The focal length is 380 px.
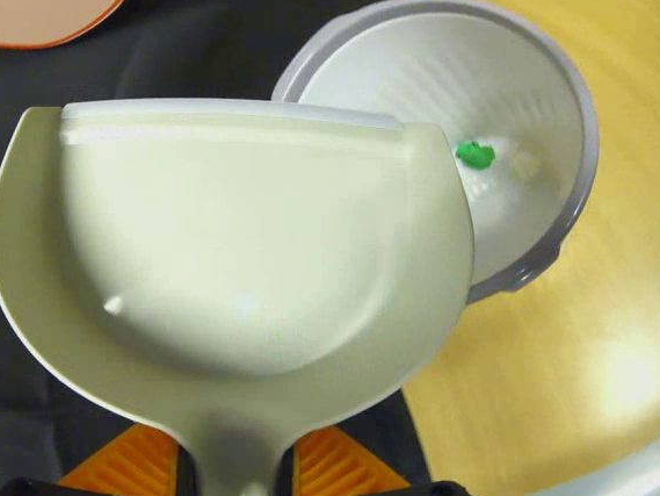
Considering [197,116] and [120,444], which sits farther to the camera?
[197,116]

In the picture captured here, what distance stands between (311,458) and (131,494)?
2.02 inches

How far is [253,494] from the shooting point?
0.282 ft

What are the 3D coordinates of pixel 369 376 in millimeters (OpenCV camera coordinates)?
(16, 50, 121)

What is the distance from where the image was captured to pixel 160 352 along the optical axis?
0.406 feet

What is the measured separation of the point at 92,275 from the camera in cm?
12.0

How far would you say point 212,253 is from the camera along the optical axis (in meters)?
0.133

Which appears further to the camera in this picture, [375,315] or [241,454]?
[375,315]

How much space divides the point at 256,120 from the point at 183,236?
57 mm

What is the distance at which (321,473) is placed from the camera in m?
0.085

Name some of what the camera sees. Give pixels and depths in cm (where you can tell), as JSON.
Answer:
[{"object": "white garbage bin", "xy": [535, 173]}, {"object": "wooden desktop", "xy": [658, 289]}, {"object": "dustpan", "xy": [227, 254], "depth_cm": 13.4}]

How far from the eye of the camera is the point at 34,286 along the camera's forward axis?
0.321 ft

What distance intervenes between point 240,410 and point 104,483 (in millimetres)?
52

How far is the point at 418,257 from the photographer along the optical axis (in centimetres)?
14.5

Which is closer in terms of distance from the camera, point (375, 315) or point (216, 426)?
point (216, 426)

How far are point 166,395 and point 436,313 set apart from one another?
0.099 meters

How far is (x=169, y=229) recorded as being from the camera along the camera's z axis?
12.8 centimetres

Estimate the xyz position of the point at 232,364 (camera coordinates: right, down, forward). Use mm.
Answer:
(-35, 50, 131)
